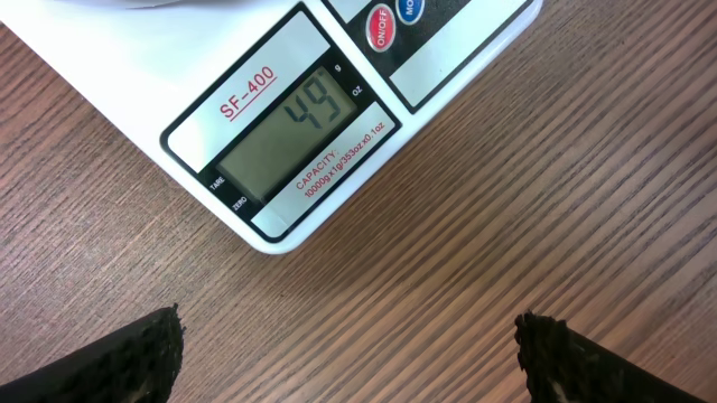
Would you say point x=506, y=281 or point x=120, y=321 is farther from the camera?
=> point x=506, y=281
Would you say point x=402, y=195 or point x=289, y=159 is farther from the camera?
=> point x=402, y=195
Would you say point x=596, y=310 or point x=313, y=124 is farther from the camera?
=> point x=596, y=310
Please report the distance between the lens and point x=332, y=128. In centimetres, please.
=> 13.3
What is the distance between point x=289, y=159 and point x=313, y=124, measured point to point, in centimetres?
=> 1.5
